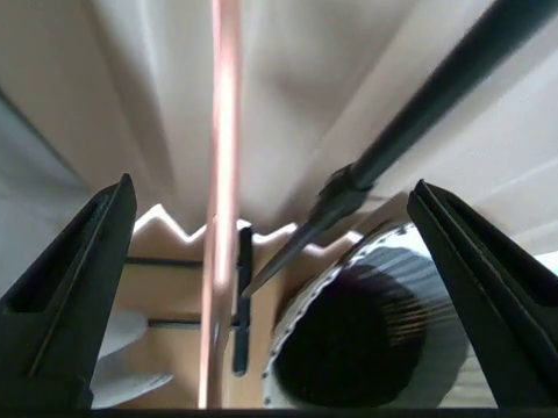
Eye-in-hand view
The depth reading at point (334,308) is 1.010 m.
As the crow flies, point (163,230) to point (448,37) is 0.792 m.
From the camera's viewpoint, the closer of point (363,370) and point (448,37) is point (448,37).
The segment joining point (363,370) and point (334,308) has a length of 0.173 m.
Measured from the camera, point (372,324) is 1.015 m away.
